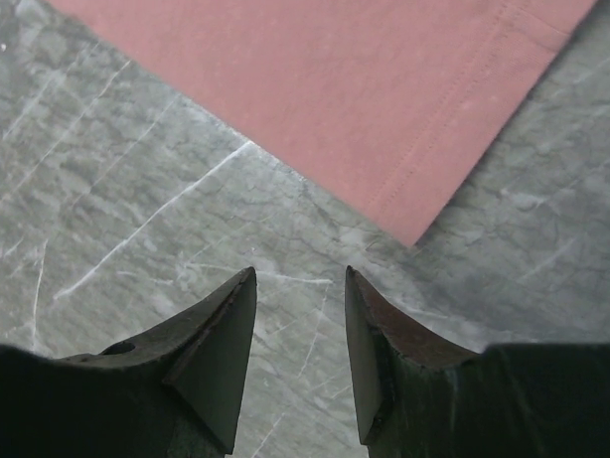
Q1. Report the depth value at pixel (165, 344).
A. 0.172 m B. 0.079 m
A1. B

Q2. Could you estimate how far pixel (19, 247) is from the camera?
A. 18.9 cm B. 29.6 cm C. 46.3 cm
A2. B

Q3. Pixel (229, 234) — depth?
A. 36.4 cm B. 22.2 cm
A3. B

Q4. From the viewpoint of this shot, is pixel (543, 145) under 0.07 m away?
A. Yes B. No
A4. B

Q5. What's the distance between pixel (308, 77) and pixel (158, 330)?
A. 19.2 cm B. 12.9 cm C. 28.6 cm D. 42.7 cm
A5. B

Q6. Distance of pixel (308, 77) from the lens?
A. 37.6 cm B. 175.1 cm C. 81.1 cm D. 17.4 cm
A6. D

